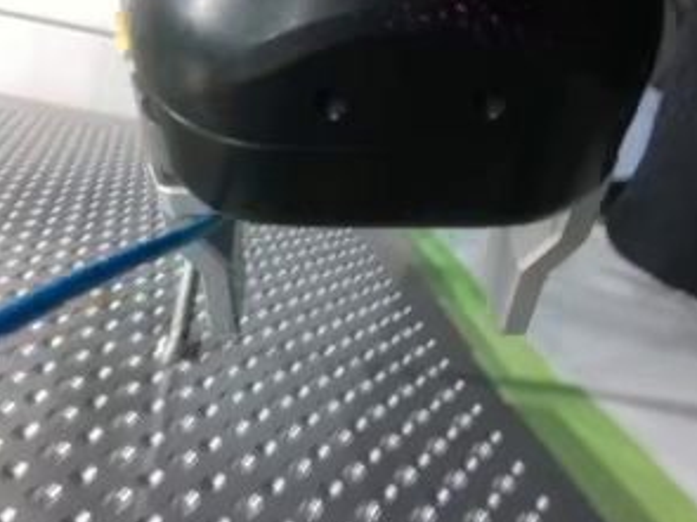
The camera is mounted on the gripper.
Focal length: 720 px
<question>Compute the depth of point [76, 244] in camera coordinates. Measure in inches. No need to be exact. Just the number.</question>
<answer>15</answer>
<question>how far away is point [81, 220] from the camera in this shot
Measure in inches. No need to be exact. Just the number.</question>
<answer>16</answer>
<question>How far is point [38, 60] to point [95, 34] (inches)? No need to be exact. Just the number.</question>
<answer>4</answer>
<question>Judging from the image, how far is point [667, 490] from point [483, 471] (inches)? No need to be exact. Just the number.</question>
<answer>3</answer>
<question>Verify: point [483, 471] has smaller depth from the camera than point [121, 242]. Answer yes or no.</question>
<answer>yes</answer>
